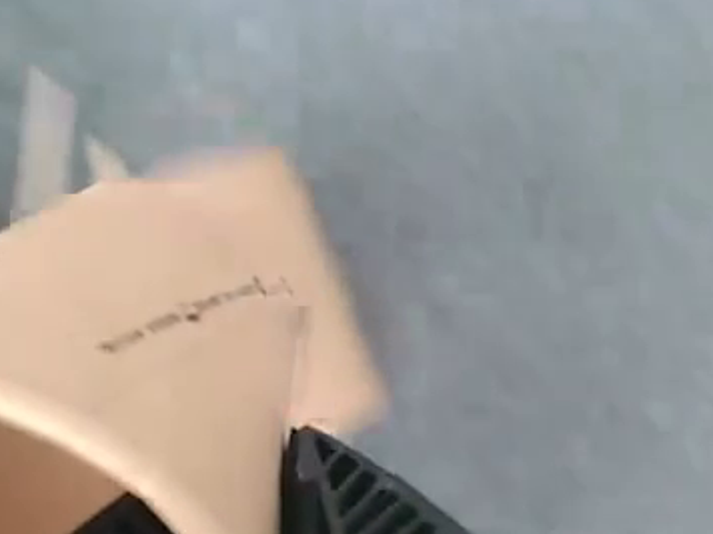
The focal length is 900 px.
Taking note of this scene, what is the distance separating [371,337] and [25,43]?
0.552 feet

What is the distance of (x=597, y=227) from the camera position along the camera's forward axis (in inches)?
13.79

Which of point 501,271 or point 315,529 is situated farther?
point 501,271

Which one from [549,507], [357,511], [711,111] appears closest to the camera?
[357,511]

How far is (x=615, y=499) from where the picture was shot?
331mm

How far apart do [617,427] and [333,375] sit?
0.110 meters

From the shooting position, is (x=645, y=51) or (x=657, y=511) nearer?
(x=657, y=511)

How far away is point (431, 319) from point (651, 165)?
0.357 ft

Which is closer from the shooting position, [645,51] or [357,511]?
[357,511]

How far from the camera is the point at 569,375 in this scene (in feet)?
1.108

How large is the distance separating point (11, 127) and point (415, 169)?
0.150 meters

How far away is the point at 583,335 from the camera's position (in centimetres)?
34.1

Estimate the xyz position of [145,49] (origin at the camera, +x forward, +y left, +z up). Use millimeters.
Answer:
(344, 79, 82)

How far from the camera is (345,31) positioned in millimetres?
355

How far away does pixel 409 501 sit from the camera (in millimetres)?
111

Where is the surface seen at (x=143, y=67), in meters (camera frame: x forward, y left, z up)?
(0.342, 0.080, 0.075)

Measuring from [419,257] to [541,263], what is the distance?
0.047m

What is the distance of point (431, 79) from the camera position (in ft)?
1.166

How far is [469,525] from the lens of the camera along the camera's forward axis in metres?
0.322

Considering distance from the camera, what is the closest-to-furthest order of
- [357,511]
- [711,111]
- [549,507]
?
[357,511]
[549,507]
[711,111]

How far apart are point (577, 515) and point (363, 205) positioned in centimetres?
13.9

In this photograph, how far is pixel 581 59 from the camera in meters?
0.365

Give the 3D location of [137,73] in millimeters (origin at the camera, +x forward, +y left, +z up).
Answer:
(342, 82, 73)
